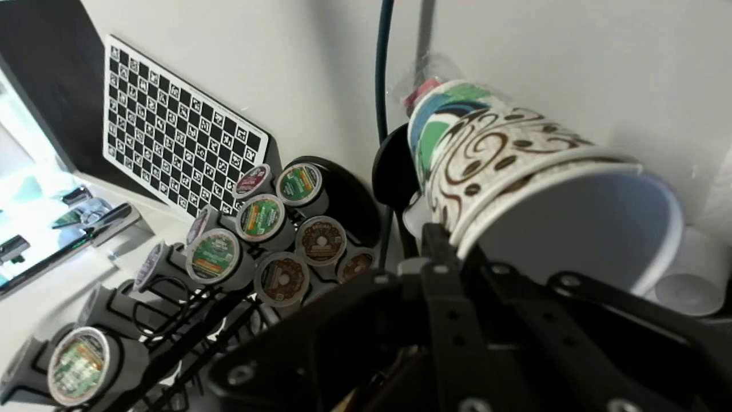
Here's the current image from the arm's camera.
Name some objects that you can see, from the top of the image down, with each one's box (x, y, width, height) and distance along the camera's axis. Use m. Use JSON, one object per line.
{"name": "black and white calibration board", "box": [104, 35, 166, 181], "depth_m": 0.583}
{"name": "coffee pod", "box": [276, 163, 53, 54], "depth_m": 0.434}
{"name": "coffee pod", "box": [232, 164, 42, 36], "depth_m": 0.442}
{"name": "coffee pod", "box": [236, 194, 59, 57], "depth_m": 0.399}
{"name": "coffee pod", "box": [186, 205, 50, 40], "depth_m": 0.406}
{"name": "coffee pod", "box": [295, 216, 53, 64], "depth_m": 0.409}
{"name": "coffee pod", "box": [185, 228, 69, 63], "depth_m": 0.363}
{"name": "coffee pod", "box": [132, 241, 69, 61], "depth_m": 0.372}
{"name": "coffee pod", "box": [336, 247, 40, 36], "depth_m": 0.451}
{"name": "coffee pod", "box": [254, 252, 56, 63], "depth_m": 0.376}
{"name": "coffee pod", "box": [77, 283, 100, 56], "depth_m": 0.340}
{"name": "coffee pod", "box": [47, 327, 102, 80], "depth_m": 0.307}

